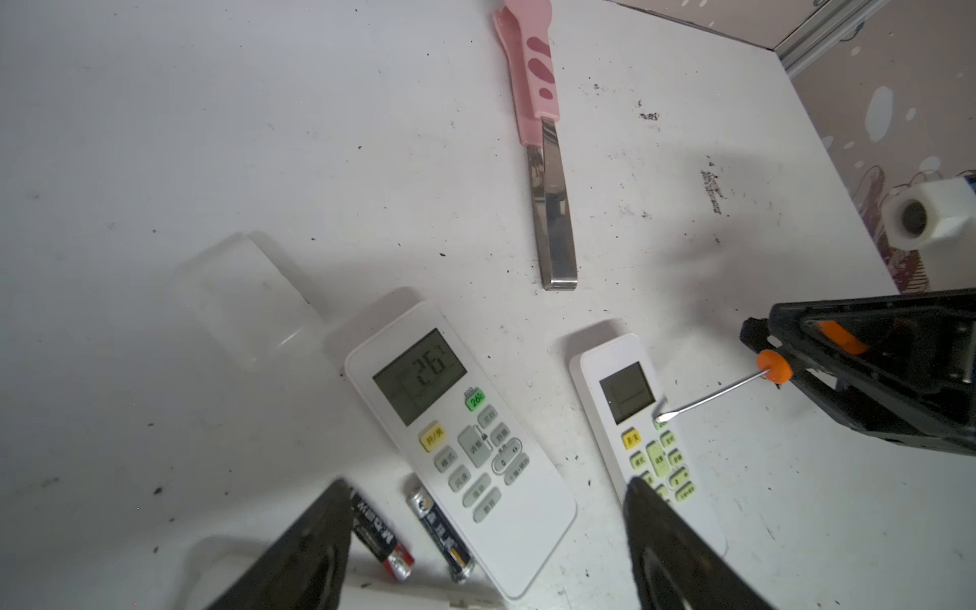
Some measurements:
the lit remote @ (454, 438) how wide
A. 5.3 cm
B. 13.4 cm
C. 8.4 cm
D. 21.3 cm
A
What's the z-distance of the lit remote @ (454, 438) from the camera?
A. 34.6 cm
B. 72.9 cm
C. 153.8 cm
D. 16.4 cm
D
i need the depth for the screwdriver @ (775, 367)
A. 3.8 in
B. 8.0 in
B
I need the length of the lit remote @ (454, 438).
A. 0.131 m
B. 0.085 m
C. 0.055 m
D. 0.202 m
A
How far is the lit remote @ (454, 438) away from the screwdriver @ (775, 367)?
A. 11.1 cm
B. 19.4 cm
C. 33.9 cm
B
